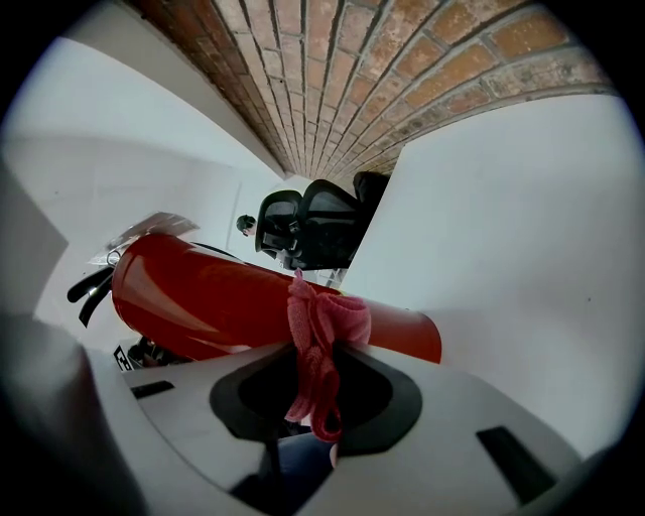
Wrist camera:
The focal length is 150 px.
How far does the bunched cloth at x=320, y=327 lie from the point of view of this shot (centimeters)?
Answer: roughly 9.7 cm
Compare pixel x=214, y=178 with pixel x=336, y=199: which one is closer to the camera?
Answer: pixel x=336, y=199
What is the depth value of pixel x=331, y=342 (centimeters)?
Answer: roughly 9.6 cm
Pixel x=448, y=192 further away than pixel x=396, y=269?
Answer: no
